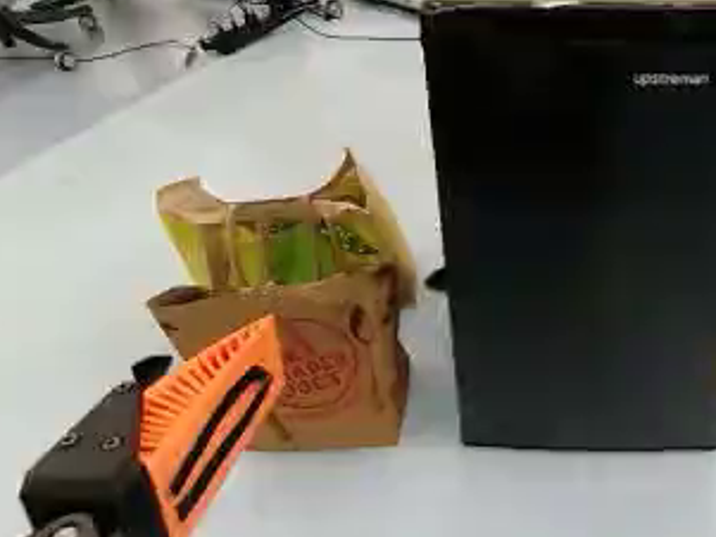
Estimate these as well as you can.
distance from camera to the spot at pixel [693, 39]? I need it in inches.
16.7
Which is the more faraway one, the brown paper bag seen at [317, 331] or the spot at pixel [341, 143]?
spot at pixel [341, 143]
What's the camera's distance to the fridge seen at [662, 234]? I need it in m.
0.584
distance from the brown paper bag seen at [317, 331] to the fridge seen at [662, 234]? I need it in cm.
56.2
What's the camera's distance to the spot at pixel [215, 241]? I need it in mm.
1189
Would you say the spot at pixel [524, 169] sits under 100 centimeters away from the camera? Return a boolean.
true
